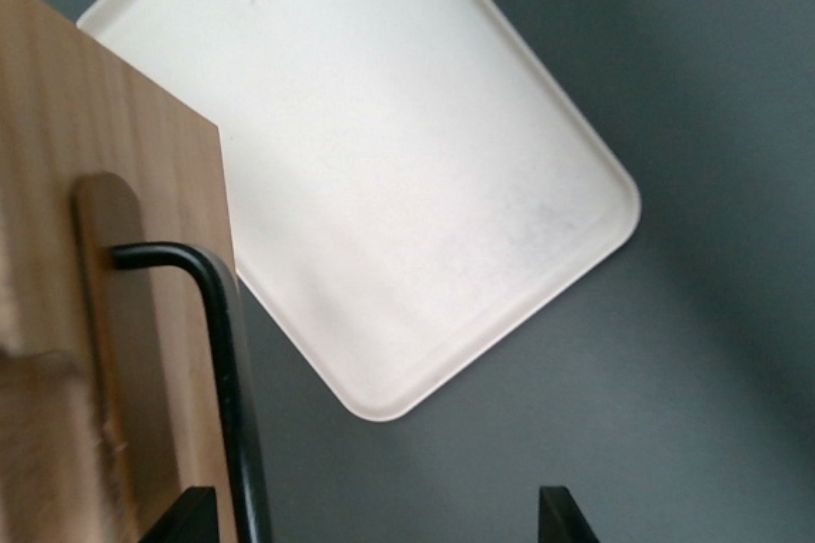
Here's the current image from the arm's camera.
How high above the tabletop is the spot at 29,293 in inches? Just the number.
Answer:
11.8
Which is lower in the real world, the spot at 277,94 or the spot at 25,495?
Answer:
spot at 277,94
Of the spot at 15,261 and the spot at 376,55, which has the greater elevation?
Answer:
spot at 15,261
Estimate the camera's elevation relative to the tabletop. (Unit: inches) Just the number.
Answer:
16.5
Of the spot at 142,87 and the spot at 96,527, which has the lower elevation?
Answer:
spot at 142,87
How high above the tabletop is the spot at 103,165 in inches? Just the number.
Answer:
10.3
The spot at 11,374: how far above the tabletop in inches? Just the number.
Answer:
12.0
